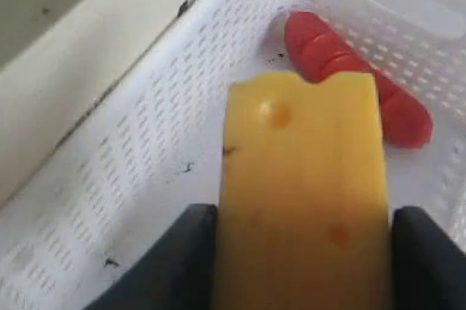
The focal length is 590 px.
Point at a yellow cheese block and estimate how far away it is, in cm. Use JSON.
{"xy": [302, 168], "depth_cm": 11.1}
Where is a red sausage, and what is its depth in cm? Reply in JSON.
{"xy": [403, 117], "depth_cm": 29.2}
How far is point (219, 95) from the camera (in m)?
0.292
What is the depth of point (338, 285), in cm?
10.0
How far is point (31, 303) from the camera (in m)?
0.195
